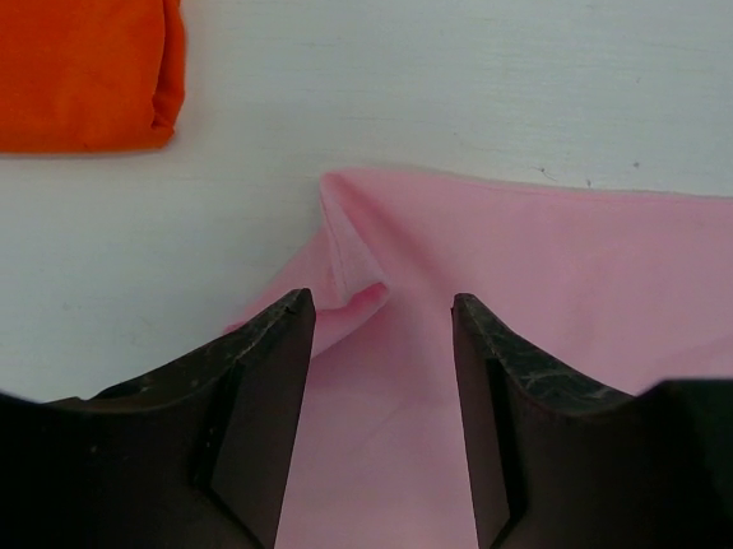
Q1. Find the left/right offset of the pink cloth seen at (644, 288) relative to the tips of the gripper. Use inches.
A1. Right: 4.0 inches.

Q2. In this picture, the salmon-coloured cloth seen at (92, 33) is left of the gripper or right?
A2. Left.

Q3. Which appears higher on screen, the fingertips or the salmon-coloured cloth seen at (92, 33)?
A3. The salmon-coloured cloth seen at (92, 33).

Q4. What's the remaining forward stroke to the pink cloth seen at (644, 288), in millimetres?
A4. About 31 millimetres.

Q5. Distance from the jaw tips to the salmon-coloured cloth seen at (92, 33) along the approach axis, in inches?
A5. About 4.1 inches.

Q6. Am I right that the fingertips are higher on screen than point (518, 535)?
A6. Yes.

